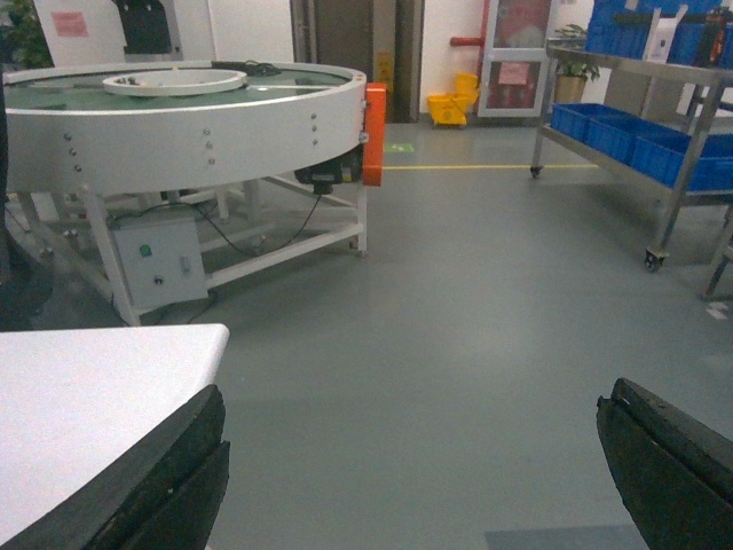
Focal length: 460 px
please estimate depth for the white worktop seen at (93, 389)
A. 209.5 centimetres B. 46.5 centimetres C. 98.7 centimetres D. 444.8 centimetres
B.
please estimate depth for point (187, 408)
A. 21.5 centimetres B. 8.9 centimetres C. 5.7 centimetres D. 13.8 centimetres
B.
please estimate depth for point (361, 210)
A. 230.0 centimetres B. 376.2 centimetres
A.
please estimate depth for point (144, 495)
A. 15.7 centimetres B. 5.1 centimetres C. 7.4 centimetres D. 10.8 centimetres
C.
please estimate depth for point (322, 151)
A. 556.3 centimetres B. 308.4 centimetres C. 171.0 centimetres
C.
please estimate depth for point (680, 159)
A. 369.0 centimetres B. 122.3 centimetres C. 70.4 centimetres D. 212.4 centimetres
D.
